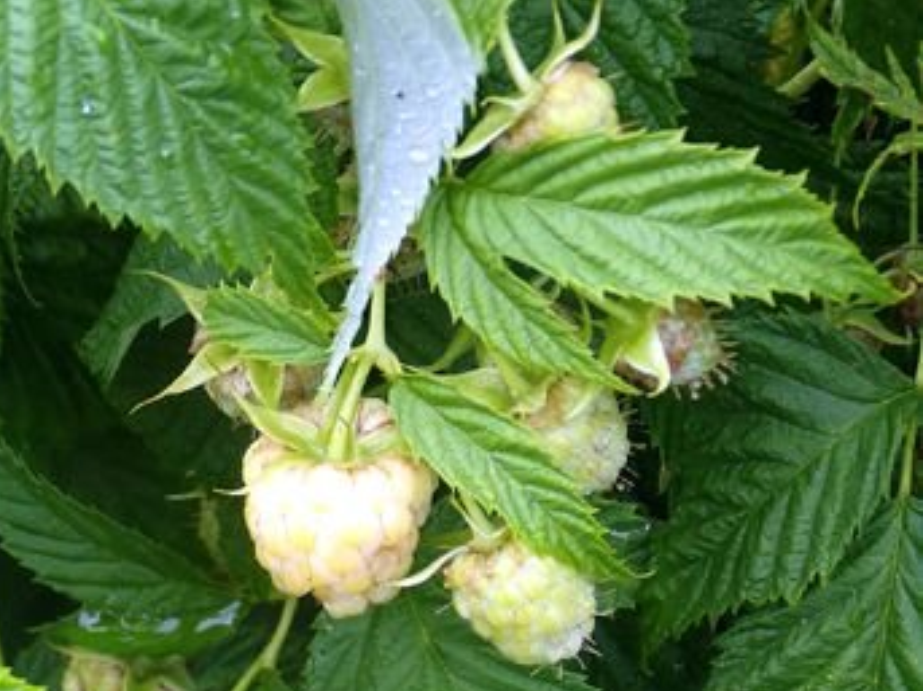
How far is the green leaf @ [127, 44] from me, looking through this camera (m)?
0.404m
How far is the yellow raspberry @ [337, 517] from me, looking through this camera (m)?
0.397m
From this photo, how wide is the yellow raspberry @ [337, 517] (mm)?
20mm
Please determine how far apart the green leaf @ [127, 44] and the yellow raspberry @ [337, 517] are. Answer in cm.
5.9cm
